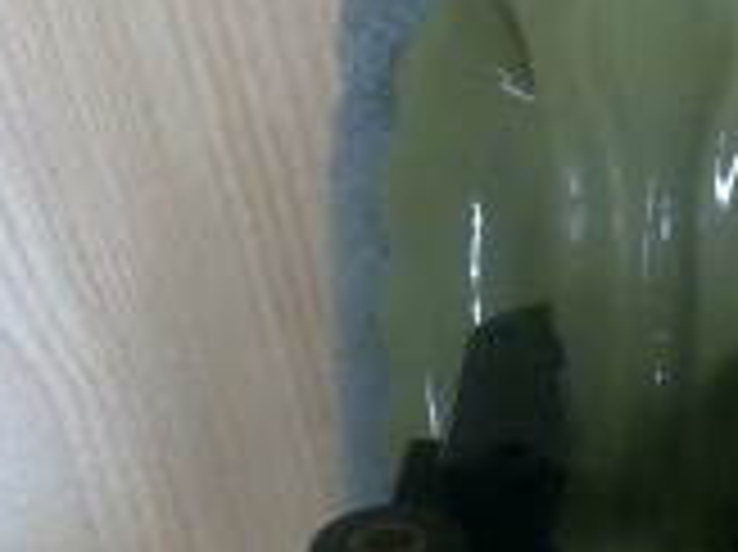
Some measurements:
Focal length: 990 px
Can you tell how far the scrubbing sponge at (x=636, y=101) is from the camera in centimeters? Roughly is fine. ~9 cm
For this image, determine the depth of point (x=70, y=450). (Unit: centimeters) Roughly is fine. ~20 cm
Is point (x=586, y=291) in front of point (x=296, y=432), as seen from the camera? Yes
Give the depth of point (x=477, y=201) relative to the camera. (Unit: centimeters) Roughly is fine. ~10 cm
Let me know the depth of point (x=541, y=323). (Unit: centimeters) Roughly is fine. ~9 cm
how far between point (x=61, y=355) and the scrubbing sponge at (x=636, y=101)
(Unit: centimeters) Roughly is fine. ~14 cm
